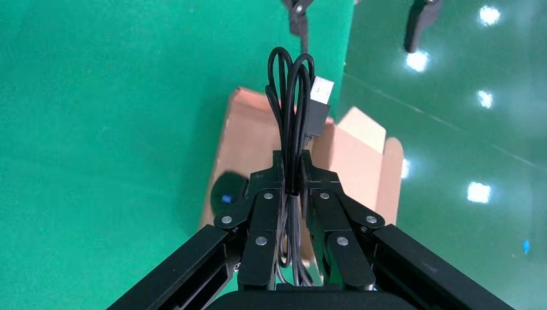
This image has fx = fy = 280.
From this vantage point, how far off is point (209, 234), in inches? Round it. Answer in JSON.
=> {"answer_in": 4}
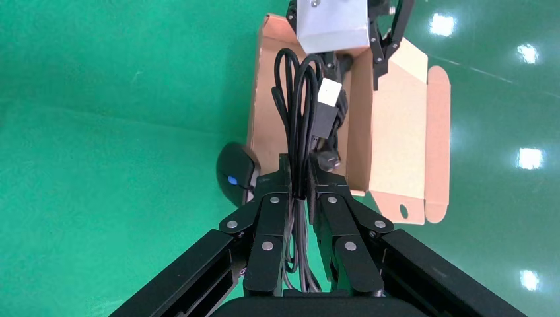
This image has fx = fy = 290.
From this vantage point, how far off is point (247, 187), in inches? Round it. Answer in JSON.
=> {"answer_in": 14}
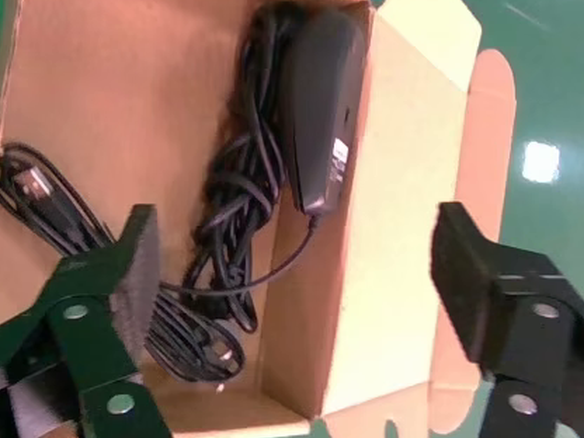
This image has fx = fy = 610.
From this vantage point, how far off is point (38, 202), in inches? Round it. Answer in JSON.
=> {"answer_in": 11}
